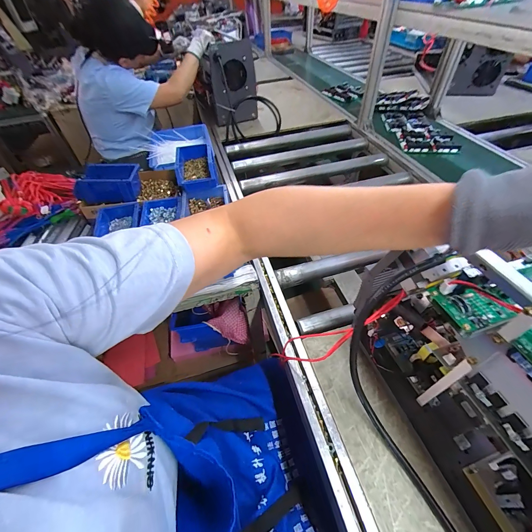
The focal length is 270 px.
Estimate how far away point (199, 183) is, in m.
0.730
